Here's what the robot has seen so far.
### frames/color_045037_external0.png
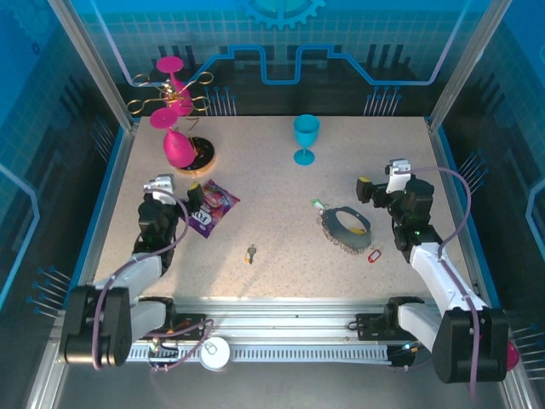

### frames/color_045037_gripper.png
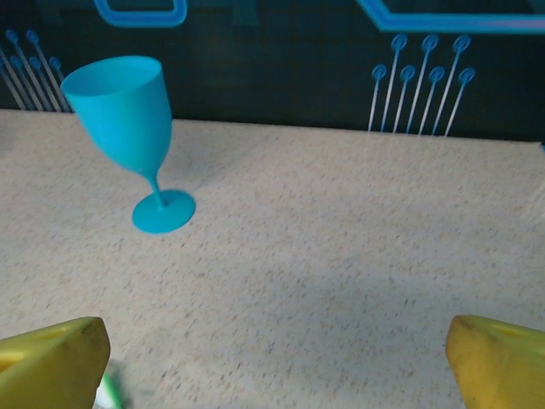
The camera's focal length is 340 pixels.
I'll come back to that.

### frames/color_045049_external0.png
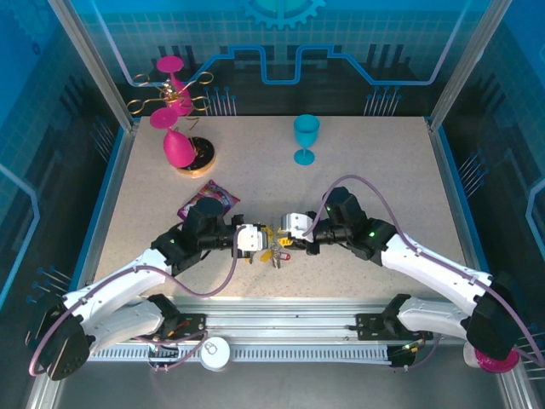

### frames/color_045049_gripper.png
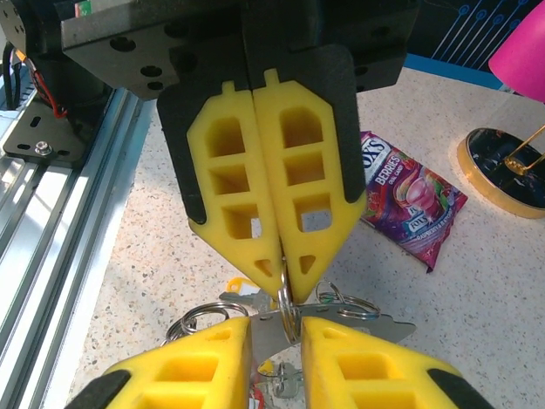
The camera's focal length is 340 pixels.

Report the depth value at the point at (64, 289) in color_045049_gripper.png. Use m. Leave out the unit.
0.268
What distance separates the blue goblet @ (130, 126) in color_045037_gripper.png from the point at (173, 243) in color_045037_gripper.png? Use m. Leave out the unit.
0.137
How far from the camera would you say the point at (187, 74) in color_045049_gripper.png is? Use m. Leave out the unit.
0.093
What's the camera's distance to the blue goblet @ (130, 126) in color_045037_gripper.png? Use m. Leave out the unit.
0.287
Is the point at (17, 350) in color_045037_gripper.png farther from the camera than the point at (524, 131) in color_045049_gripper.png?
Nope.
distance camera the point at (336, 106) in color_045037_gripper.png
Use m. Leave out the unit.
0.505
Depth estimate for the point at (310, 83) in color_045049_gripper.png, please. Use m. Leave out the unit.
0.086
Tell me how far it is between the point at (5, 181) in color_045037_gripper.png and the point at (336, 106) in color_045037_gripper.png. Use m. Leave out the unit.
0.479
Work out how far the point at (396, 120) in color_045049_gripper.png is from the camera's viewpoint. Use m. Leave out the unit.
0.516
